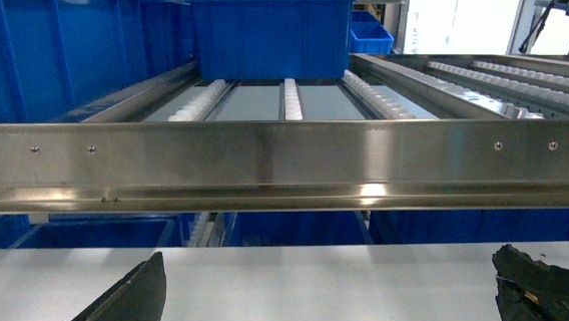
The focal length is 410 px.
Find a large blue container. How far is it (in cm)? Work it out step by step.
Pixel: (254, 35)
Edges: (196, 36), (347, 36)
Span in the image = 347 − 196 = 151 px
Real span ≈ 31.7 cm
Distance from the camera = focal length × real span ÷ span in the image = 410 × 31.7 ÷ 151 = 86.1 cm
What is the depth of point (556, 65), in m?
1.057
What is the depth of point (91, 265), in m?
0.479
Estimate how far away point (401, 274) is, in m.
0.463
